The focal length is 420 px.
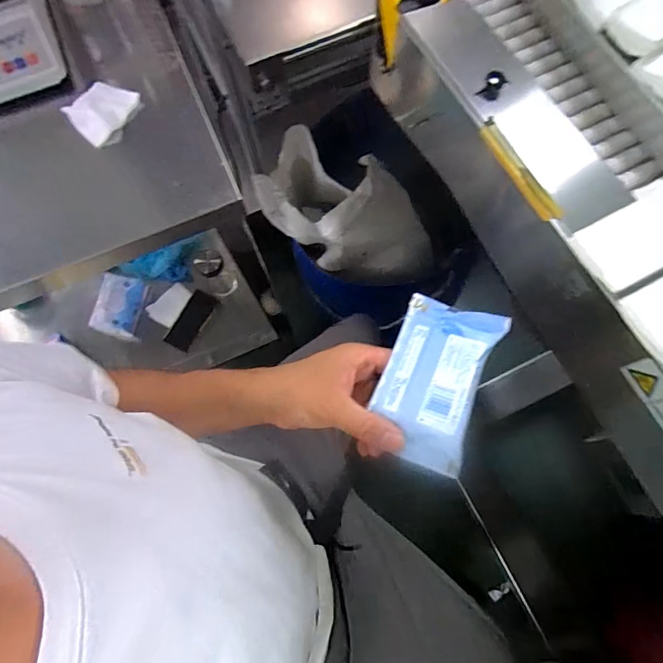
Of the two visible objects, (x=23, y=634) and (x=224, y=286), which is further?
(x=224, y=286)

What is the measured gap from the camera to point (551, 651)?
38.20 inches

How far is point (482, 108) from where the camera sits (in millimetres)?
513

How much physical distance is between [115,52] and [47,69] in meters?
0.15

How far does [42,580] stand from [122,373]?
300 millimetres

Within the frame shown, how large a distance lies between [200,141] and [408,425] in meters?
0.41

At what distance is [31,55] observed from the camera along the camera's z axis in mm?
522

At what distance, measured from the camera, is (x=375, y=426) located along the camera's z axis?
0.34m

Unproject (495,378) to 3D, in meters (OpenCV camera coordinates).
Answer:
(0.456, 0.131, 1.165)

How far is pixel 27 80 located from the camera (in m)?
0.52

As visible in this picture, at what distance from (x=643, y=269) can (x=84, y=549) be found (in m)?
0.52

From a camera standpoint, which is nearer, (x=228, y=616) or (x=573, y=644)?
(x=228, y=616)

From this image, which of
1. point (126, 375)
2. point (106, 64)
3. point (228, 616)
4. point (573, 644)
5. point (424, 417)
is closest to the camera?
point (228, 616)

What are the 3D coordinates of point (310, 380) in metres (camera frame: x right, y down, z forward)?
(-0.018, 0.043, 0.365)

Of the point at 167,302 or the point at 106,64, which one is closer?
the point at 106,64

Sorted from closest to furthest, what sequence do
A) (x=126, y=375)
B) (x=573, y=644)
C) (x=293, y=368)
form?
(x=293, y=368) → (x=126, y=375) → (x=573, y=644)

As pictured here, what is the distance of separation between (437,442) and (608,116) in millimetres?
552

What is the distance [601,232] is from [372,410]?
1.009ft

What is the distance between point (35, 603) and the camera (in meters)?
0.18

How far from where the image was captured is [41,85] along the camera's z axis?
1.726ft

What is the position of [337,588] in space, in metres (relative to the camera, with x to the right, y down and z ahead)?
(0.008, 0.341, 0.555)

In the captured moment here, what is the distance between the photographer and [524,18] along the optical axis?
0.64m

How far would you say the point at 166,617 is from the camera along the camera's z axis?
21.9 centimetres
